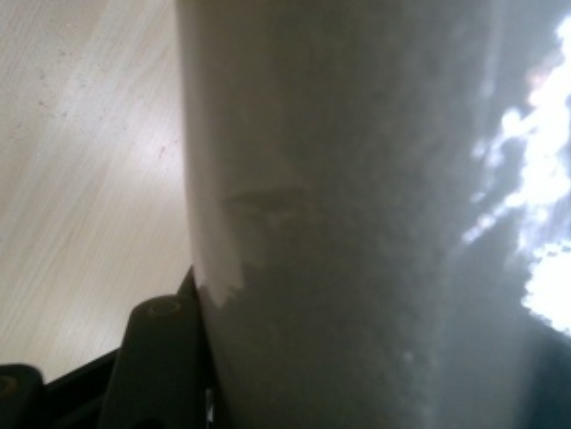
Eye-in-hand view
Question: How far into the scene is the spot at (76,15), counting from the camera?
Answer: Roughly 19.2 cm.

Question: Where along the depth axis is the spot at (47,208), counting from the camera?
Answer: Roughly 22.7 cm.

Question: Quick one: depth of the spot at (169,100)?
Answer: Roughly 31.8 cm.

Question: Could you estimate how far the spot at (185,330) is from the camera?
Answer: Roughly 7.2 cm.

